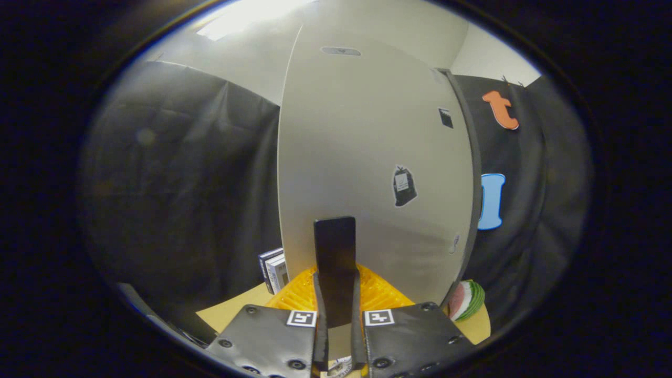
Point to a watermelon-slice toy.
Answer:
(467, 299)

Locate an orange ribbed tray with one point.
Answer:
(386, 294)

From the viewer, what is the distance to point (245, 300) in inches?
8.04

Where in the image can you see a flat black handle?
(335,247)

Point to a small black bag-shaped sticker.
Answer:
(404, 186)

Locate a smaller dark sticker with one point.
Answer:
(445, 117)

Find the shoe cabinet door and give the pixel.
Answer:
(367, 147)
